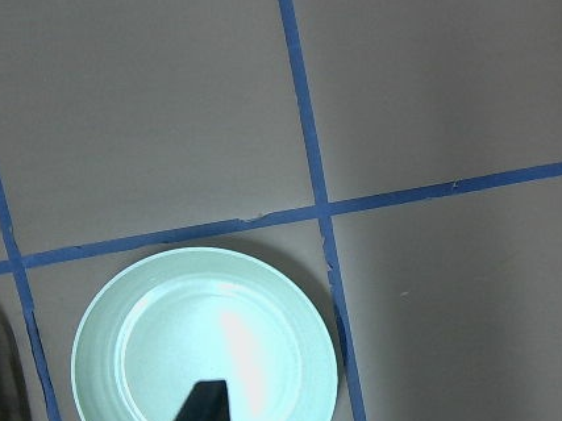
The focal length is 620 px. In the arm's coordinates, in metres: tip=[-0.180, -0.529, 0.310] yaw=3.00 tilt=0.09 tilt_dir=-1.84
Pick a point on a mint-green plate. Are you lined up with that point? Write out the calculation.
Mint-green plate: pixel (187, 316)
Going straight down, the gripper lands at: (388, 252)
Gap right in the image ≈ -0.154 m
Gap up in the image ≈ -0.046 m
Image right, in the arm's axes = (cos(yaw), sin(yaw)) = (cos(3.00), sin(3.00)) = (-0.990, 0.141)
Image up, in the arm's axes = (-sin(yaw), cos(yaw)) = (-0.141, -0.990)
Move = gap right · image right + gap up · image up = -0.154 · (-0.990, 0.141) + (-0.046) · (-0.141, -0.990) = (0.159, 0.024) m
New position = tip + move = (-0.180, -0.529) + (0.159, 0.024) = (-0.021, -0.505) m
Length of the move = √(0.159² + 0.024²) = 0.161 m
Lined up (within 0.02 m)? 0.161 ≥ 0.02, so no
